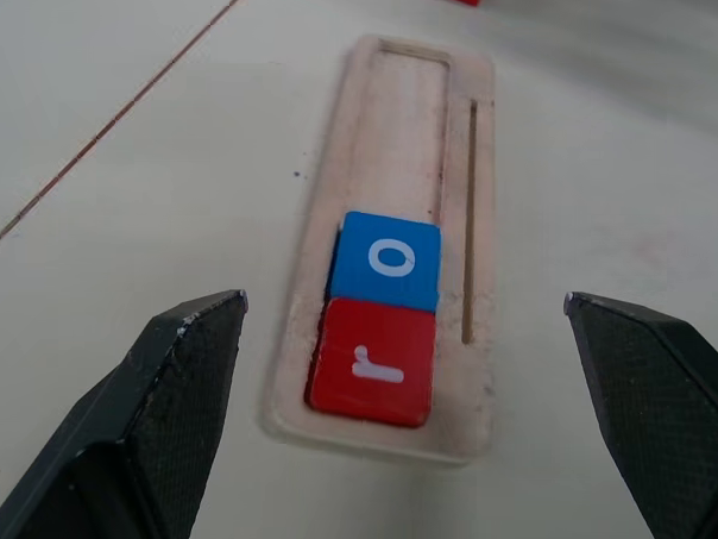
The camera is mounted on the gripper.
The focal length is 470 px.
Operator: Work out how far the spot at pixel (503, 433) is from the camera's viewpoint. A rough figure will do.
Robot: ~13 cm
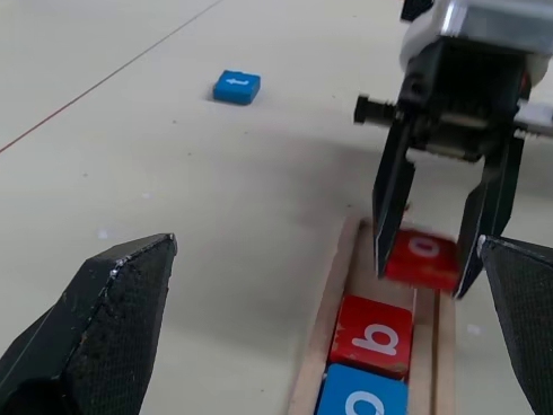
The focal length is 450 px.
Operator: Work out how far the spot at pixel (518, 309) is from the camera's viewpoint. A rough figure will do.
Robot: ~9 cm
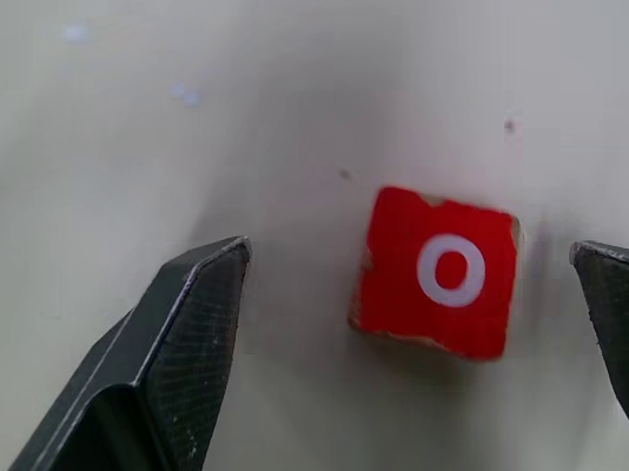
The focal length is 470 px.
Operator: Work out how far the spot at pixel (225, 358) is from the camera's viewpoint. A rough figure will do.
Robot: ~8 cm
